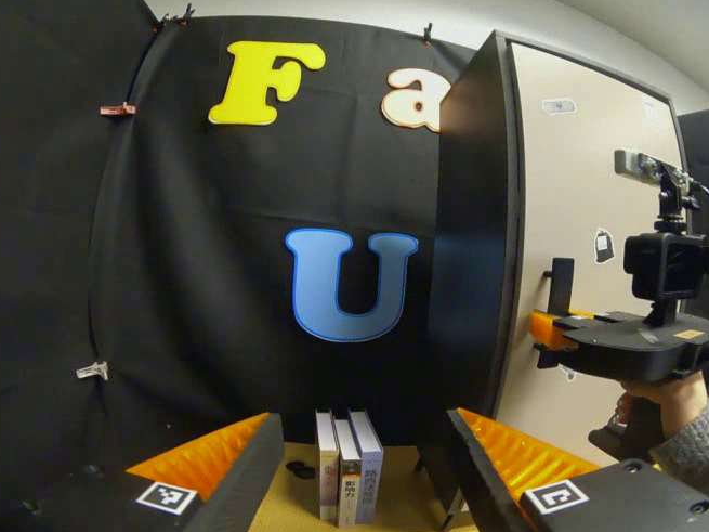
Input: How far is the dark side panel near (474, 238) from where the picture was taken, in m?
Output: 0.489 m
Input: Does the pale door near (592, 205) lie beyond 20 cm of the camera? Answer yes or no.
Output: yes
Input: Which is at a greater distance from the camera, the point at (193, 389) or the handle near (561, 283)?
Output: the point at (193, 389)
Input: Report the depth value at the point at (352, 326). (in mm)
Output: 822 mm
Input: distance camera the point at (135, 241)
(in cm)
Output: 72.5 cm
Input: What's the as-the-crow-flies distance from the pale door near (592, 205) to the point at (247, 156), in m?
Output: 0.733 m
